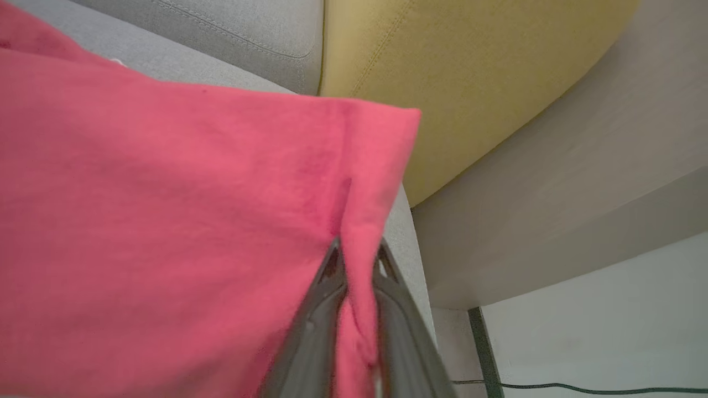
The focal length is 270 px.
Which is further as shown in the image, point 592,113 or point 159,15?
point 592,113

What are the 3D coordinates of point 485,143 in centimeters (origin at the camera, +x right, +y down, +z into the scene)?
(22.3, -13.2, 46.0)

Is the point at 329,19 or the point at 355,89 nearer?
the point at 355,89

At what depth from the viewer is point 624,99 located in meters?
0.340

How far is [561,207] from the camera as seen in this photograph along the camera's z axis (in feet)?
1.307

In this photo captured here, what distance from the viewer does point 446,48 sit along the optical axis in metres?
0.331

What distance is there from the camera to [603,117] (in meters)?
0.358

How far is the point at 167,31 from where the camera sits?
0.323m

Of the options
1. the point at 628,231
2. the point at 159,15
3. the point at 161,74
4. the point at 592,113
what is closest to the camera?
the point at 161,74

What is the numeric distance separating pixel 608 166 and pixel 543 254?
6.76 inches

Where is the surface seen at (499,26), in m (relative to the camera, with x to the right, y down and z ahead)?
(0.169, -0.227, 0.310)

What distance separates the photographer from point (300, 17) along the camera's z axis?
0.456 metres

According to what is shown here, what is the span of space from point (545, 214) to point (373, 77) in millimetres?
331

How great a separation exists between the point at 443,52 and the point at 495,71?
3.06 inches

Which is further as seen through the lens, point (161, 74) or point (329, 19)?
point (329, 19)

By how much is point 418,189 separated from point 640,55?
36.7 centimetres

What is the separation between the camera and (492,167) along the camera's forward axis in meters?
0.484

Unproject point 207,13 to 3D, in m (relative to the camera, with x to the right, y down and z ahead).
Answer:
(-0.188, -0.266, 0.338)

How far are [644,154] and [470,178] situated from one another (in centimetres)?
24.2

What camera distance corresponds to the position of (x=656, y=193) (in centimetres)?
32.6

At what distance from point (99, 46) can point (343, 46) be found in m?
0.291

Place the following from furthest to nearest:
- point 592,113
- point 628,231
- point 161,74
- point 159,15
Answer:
point 628,231
point 592,113
point 159,15
point 161,74

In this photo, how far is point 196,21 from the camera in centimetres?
33.1
